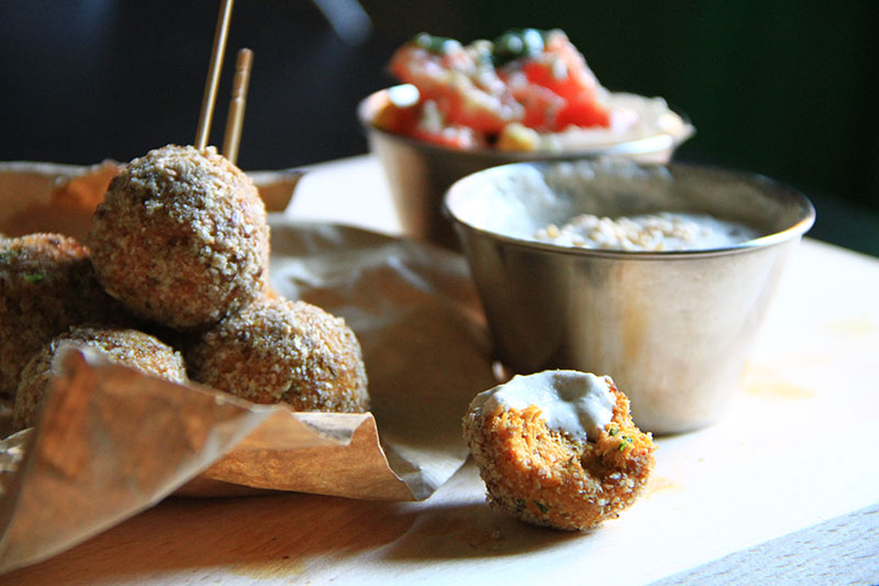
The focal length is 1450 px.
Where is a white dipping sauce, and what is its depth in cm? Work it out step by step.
Location: (648, 232)
Endpoints: (534, 234), (758, 234)
Apparent span = 758 - 534 = 224 px
Actual span ≈ 4.2 cm
Depth = focal length × actual span / apparent span = 1450 × 4.2 / 224 = 27.2 cm
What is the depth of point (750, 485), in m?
0.245
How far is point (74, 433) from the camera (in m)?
0.203
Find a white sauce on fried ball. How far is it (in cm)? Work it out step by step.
Location: (557, 400)
Endpoints: (477, 395), (613, 406)
Apparent span = √((613 - 477)² + (406 - 395)²) = 136 px
Actual span ≈ 2.2 cm
Depth = focal length × actual span / apparent span = 1450 × 2.2 / 136 = 23.5 cm
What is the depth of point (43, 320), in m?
0.244
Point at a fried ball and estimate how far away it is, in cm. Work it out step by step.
Location: (558, 448)
Endpoints: (464, 419), (648, 476)
Apparent span = √((648 - 464)² + (476 - 419)²) = 193 px
Actual span ≈ 3.0 cm
Depth = focal length × actual span / apparent span = 1450 × 3.0 / 193 = 22.5 cm
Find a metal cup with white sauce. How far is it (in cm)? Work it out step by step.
Location: (629, 291)
Endpoints: (460, 239), (764, 308)
Apparent span = √((764 - 460)² + (308 - 239)²) = 312 px
Actual span ≈ 5.6 cm
Depth = focal length × actual span / apparent span = 1450 × 5.6 / 312 = 26.0 cm
